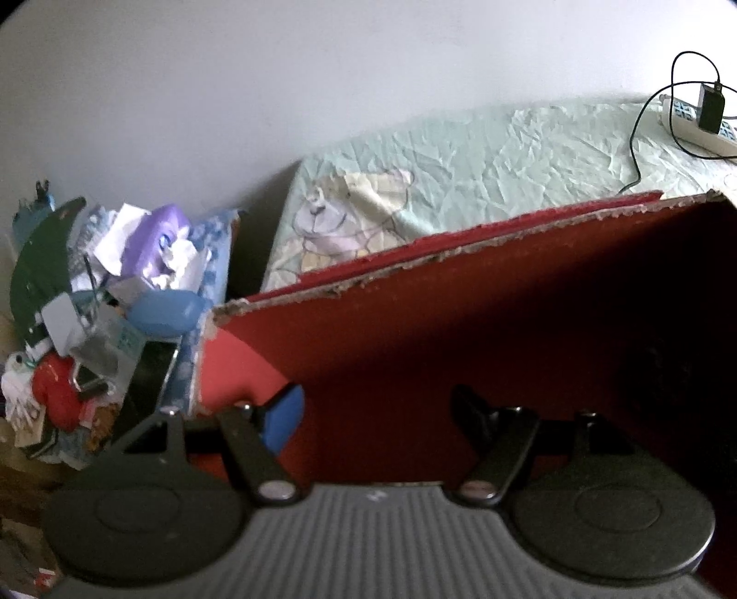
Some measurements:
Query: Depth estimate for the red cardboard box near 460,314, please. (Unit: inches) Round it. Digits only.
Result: 7
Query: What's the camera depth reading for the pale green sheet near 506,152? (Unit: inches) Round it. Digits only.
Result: 15
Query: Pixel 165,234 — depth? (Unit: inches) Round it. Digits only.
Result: 17
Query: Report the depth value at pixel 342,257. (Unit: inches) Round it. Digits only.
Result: 13
